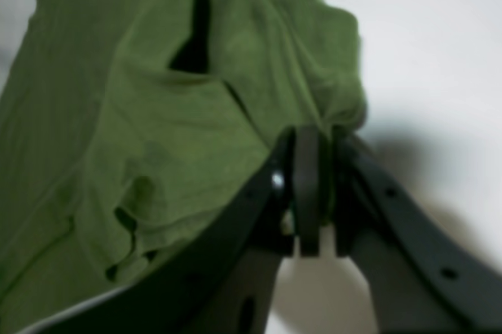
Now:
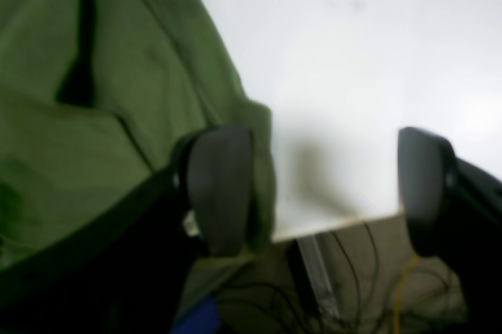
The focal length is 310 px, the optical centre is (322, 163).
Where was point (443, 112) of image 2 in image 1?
out of view
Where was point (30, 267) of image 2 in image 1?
on the gripper
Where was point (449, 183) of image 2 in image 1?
on the gripper
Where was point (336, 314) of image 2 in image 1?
out of view
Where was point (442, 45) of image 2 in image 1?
out of view
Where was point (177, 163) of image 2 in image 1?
on the gripper
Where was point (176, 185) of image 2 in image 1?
on the gripper
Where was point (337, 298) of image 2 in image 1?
out of view
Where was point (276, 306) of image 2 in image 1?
out of view
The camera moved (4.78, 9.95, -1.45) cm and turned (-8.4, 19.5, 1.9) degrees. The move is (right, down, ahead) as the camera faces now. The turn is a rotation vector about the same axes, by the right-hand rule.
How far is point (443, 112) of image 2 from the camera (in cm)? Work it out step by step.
Match in image 1: out of view, so can't triangulate
Depth ≈ 12.1 cm
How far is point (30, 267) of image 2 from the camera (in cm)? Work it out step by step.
Match in image 1: it moves with the camera, so can't triangulate
Depth ≈ 5.5 cm
